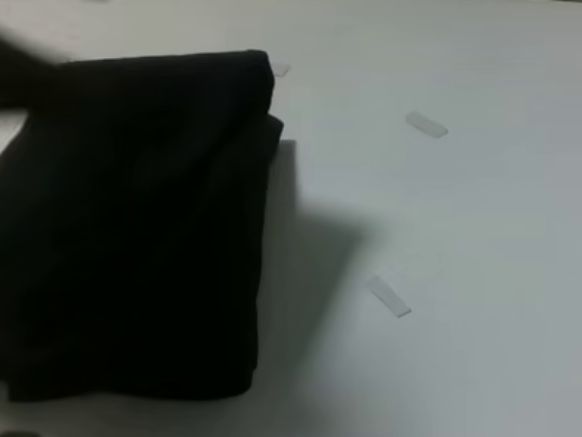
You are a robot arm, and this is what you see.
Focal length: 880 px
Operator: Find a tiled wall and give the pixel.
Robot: Not in frame.
